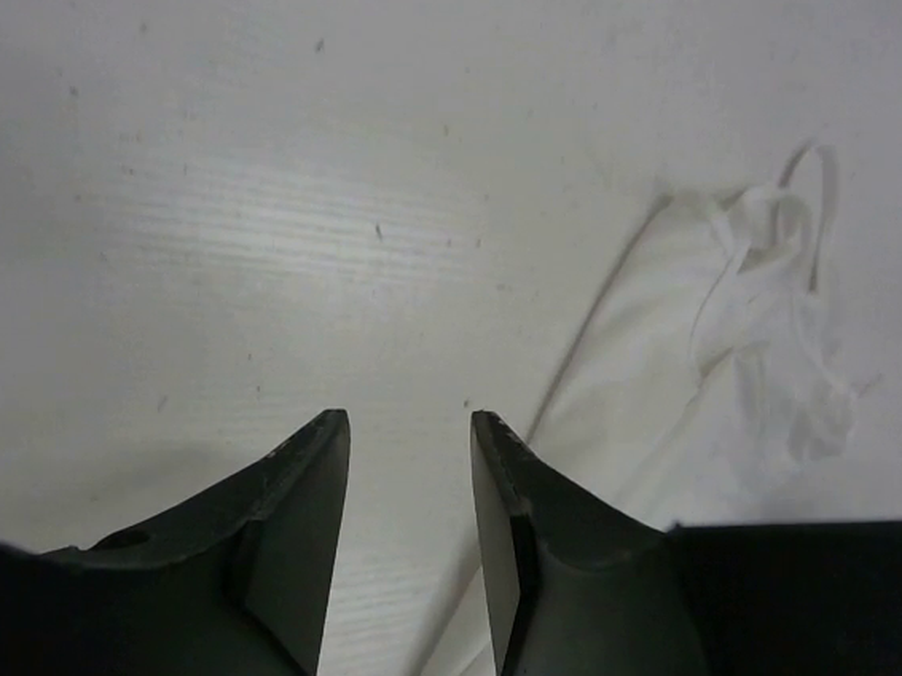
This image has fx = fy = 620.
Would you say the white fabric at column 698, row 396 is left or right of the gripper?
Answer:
Going by the photo, right.
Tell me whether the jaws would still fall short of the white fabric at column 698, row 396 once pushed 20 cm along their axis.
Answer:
No
